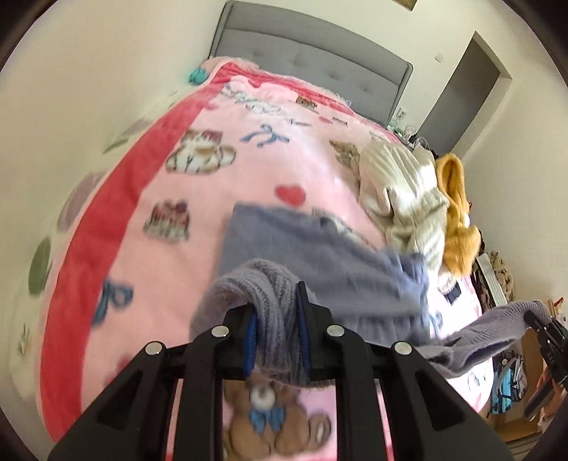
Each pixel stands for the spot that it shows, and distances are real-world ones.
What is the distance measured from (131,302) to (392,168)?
69.1 cm

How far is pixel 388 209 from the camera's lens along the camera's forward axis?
1.859 feet

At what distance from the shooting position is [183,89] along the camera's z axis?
36.27 inches

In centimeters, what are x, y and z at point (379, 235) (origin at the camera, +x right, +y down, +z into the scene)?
(28.0, -0.5, 57.0)

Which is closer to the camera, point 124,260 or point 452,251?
point 124,260

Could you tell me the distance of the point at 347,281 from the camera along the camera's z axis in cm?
33.9

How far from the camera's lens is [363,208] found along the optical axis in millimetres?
615

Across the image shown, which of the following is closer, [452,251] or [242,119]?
[452,251]

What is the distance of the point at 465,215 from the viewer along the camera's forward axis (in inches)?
20.41

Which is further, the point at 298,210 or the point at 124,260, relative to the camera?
the point at 298,210

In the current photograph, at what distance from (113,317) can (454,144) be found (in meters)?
3.655

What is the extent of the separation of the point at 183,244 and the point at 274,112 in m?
0.764

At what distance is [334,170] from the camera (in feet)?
2.269

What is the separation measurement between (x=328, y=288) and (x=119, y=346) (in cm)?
35.0

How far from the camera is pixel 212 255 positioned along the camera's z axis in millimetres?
379

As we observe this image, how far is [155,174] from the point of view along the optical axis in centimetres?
44.3

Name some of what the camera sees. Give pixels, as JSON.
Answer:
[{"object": "blue-grey cable-knit sweater", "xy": [319, 262]}]

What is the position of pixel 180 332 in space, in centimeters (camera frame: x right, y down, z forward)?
(-15.3, 14.6, 28.6)
